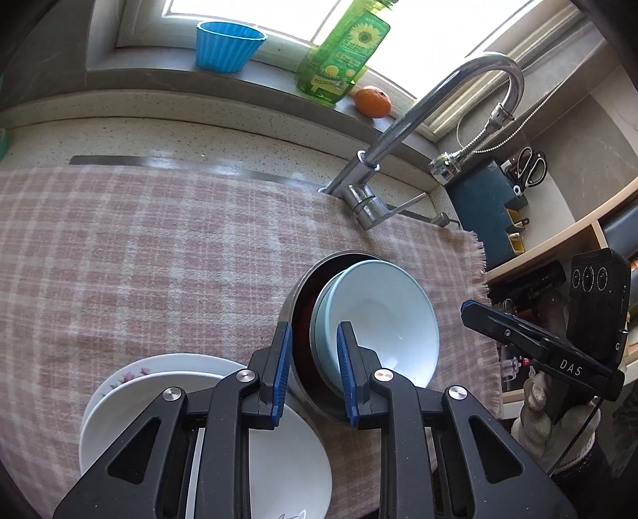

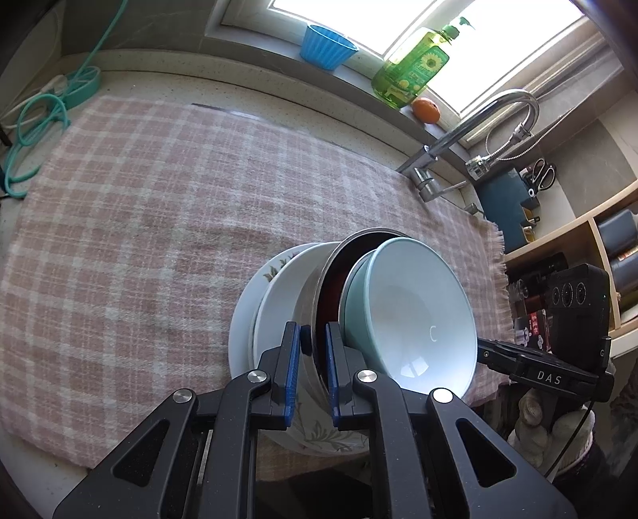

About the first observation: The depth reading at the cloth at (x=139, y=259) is 17.9 centimetres.
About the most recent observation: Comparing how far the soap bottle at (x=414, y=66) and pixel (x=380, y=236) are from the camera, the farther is the soap bottle at (x=414, y=66).
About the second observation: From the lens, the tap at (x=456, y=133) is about 32.0 centimetres away.
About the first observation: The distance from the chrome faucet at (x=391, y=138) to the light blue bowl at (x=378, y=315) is 20.2 centimetres.
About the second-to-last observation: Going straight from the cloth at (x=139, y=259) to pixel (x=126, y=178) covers 10.5 centimetres.
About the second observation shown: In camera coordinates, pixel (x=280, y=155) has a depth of 29.2 centimetres.
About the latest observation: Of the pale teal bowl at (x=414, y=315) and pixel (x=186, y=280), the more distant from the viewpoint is pixel (x=186, y=280).
